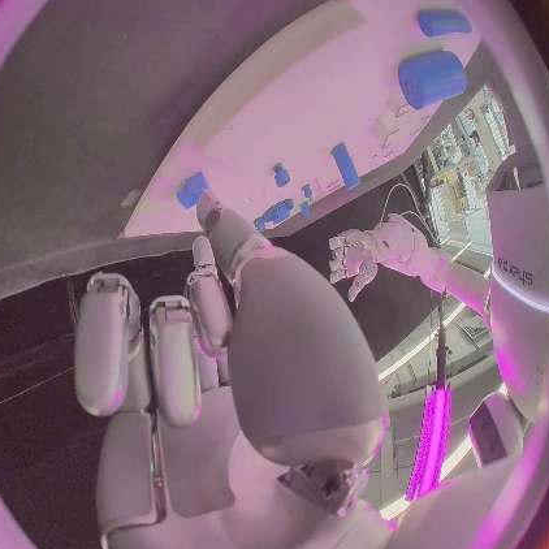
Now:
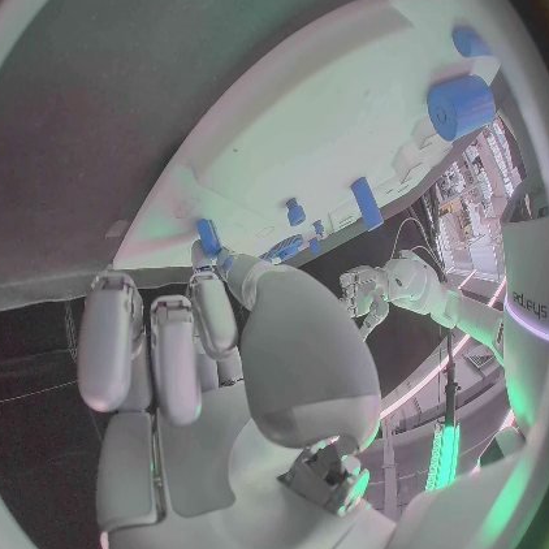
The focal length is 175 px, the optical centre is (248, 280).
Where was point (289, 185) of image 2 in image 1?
[277, 152]
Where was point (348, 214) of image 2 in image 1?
[335, 178]
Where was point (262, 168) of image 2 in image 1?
[251, 141]
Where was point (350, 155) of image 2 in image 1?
[326, 125]
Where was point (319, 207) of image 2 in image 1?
[304, 171]
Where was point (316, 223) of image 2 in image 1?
[305, 187]
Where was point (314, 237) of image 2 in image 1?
[304, 201]
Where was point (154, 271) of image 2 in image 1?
[158, 238]
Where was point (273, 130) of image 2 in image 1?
[259, 112]
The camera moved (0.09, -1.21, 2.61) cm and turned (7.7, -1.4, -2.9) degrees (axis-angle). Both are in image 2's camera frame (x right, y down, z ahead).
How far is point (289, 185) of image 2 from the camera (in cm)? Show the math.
Same point in image 1: (277, 152)
Lens distortion: too large to triangulate
Estimated depth ≈ 10.8 cm
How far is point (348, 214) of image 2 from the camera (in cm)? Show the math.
Same point in image 1: (335, 178)
Lens distortion: too large to triangulate
Estimated depth ≈ 25.5 cm
